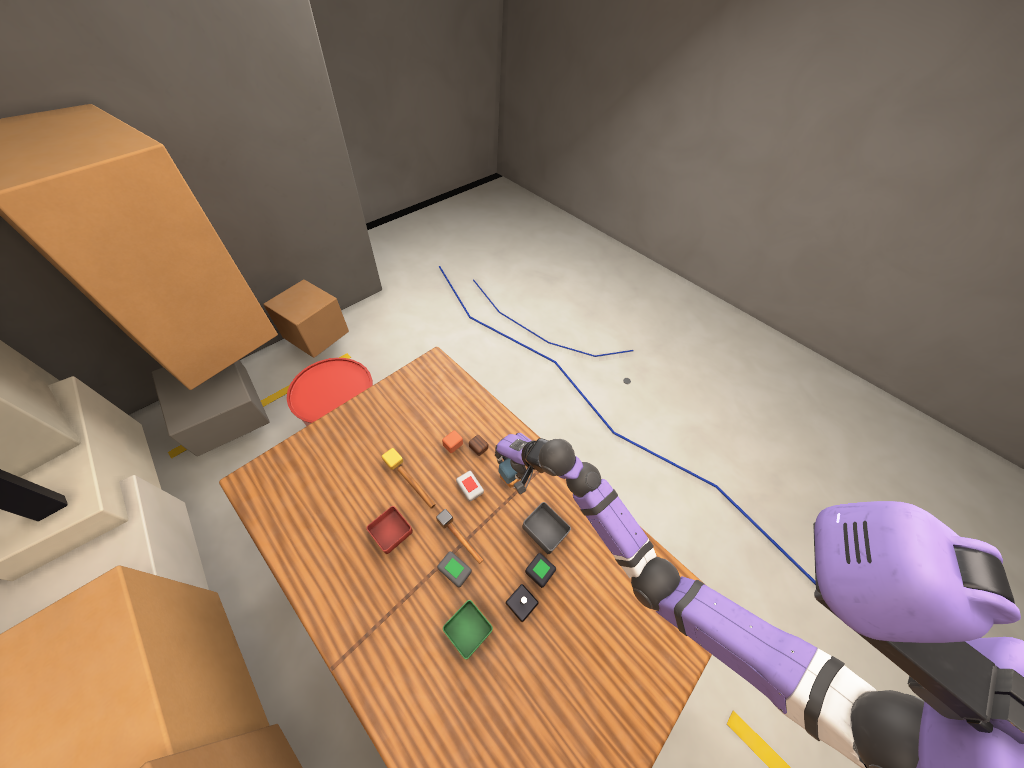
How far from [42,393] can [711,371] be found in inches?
132.96

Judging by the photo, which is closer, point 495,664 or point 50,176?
point 495,664

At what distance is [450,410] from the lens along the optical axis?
1.455 m

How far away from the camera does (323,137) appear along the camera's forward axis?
1975mm

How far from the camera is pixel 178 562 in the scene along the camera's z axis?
4.682 feet

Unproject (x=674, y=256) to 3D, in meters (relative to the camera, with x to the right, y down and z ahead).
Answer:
(1.370, -1.075, 3.205)

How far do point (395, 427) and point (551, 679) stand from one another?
0.904 meters

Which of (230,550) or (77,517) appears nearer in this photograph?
(77,517)

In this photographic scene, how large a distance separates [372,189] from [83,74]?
2.018 m

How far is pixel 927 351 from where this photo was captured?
2366mm

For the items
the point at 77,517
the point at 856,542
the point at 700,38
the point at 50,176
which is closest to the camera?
the point at 856,542

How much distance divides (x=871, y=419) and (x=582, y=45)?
331.6cm

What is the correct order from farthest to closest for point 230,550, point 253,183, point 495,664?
point 253,183
point 230,550
point 495,664

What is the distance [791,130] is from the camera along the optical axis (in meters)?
2.258

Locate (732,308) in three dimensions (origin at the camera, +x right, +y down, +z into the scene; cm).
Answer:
(177.3, -60.7, 305.7)

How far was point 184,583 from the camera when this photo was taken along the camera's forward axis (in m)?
1.280

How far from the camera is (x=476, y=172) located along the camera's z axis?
3.928 meters

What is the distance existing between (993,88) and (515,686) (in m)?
3.095

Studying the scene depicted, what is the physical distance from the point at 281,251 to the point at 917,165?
136.29 inches

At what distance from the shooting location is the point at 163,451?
6.616ft

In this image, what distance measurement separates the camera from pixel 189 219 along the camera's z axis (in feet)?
4.602

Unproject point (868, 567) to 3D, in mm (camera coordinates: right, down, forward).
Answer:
(303, 156, 323)

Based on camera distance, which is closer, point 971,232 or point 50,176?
point 50,176
